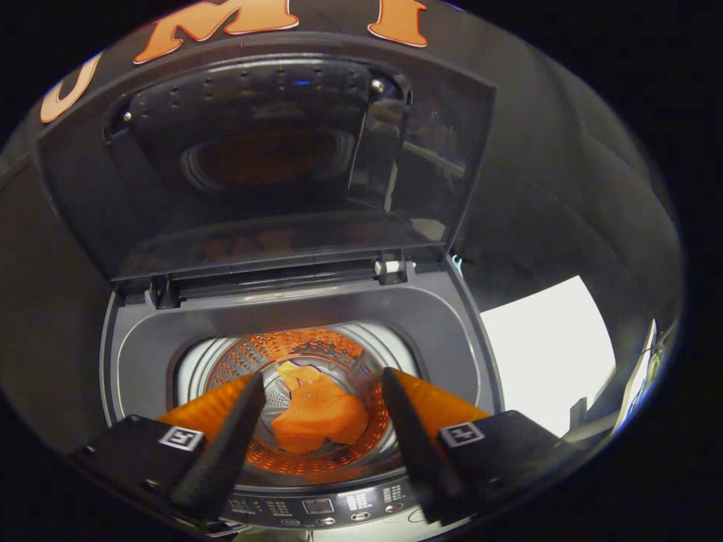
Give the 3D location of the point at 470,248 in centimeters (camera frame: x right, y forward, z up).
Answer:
(49.8, 102.0, 11.4)

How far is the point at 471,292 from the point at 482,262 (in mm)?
189

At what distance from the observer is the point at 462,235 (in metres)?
0.969

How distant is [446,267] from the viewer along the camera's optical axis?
261 mm

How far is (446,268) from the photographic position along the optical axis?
26.0cm

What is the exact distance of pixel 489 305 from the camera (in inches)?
42.98

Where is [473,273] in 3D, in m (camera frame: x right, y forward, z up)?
(0.555, 1.106, -0.013)

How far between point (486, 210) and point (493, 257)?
0.285 m

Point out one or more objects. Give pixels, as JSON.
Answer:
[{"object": "metal drum", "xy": [287, 354]}, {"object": "top-loading washing machine", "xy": [136, 354]}, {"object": "orange garment", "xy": [317, 418]}]

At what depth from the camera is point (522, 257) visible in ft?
3.151

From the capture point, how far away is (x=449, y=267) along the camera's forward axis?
0.847ft

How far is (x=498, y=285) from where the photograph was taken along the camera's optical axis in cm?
103.7

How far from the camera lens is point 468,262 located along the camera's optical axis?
3.586 feet
